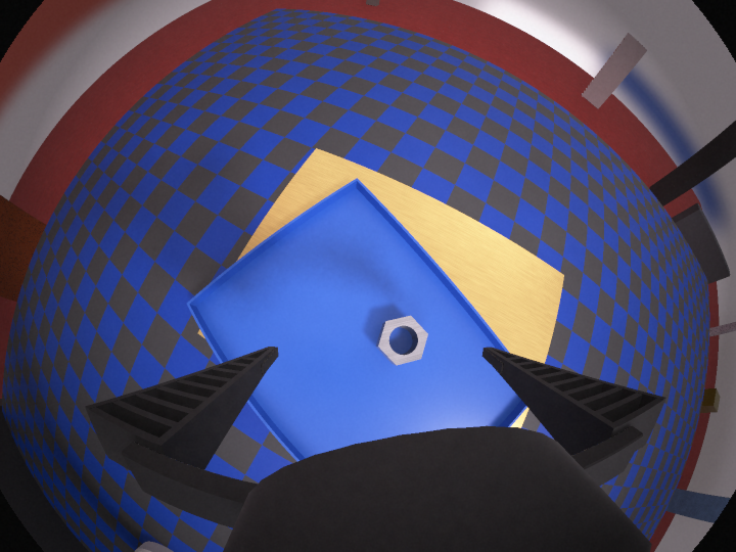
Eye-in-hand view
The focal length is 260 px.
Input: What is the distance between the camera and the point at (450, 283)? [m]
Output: about 0.201 m
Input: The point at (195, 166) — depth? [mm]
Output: about 232 mm
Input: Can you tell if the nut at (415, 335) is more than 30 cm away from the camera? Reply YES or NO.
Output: NO
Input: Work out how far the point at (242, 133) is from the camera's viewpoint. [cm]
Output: about 24.7 cm
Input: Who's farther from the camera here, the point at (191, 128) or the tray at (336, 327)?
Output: the point at (191, 128)
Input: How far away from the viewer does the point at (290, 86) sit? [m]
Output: about 0.275 m
